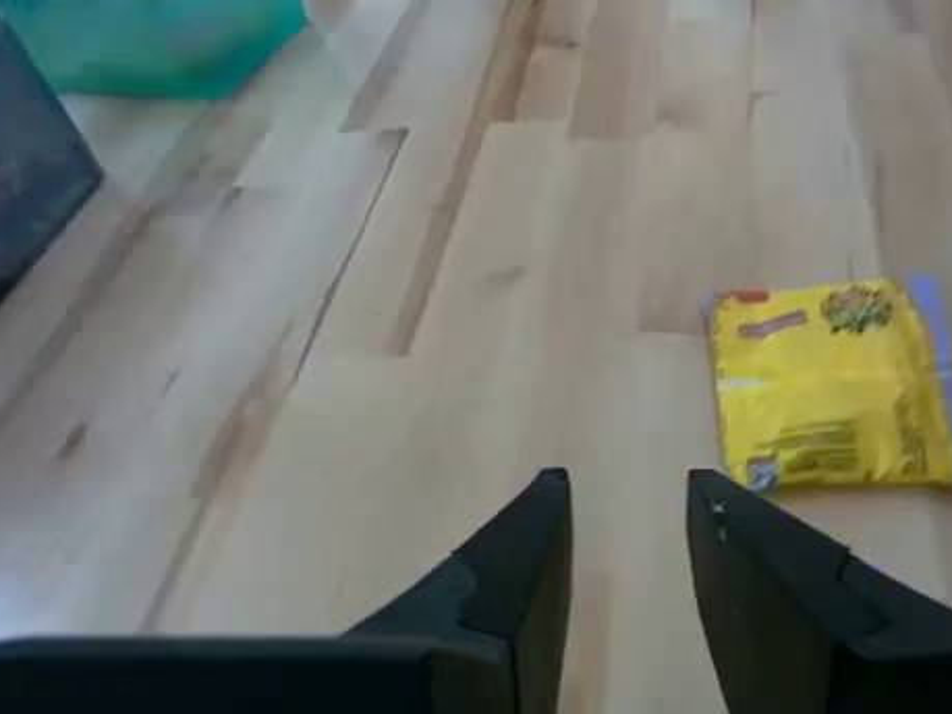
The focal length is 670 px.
Fingertips: closer than 15 cm to the yellow packet? Return a boolean. -> True
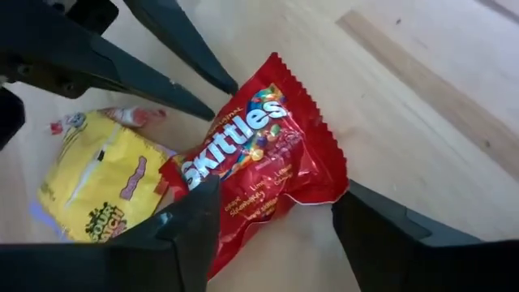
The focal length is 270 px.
Fingertips: closer than 6.9 cm to the yellow packet seen at (102,191)? Return a boolean. -> False
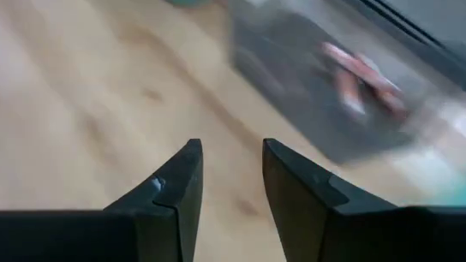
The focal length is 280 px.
Fingertips: closer than 9 cm to the grey bin seen at (334,92)? Return a boolean. -> False
